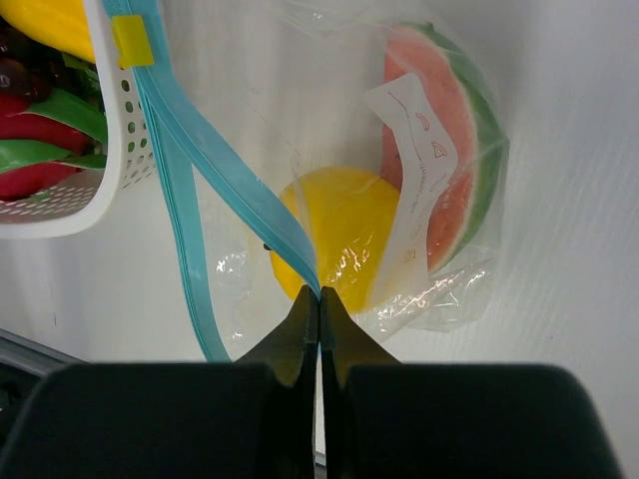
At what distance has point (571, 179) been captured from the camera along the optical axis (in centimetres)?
22.2

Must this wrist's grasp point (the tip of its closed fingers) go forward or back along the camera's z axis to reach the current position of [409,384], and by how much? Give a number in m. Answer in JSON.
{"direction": "back", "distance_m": 0.116}

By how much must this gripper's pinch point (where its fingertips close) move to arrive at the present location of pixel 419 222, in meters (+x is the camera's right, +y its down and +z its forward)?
(0.054, -0.031, 0.064)

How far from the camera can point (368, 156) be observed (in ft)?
0.846

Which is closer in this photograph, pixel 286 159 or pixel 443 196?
pixel 443 196

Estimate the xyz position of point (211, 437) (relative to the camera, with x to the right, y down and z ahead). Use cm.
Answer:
(-0.9, 1.5, 3.1)

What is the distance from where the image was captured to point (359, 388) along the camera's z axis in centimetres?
3.3

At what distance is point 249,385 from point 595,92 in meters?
0.248

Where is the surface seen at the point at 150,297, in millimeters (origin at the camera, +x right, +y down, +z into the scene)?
(-163, 51, 367)

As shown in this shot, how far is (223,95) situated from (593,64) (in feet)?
0.747

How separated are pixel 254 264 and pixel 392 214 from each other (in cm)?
15.0

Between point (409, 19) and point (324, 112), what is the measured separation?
0.074 m

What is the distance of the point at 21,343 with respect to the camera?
18.21 inches

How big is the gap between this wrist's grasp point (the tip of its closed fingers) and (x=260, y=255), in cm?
17.6

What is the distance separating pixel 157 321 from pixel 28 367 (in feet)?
0.693

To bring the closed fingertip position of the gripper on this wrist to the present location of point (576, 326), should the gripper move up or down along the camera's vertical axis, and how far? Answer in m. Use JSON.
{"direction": "down", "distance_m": 0.033}

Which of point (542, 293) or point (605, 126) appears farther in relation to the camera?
point (542, 293)

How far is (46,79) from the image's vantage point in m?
0.259

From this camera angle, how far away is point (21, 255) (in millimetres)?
413

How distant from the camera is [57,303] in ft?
1.371

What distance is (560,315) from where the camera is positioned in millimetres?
247

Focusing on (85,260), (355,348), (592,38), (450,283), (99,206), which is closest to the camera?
(355,348)

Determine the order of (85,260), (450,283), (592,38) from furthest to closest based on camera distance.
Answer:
(85,260) → (450,283) → (592,38)

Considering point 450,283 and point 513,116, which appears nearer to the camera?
point 513,116

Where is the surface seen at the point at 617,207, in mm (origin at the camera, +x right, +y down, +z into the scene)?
(167, -21, 219)

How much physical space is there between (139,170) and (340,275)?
0.157 meters

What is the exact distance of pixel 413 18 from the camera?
22.5 cm
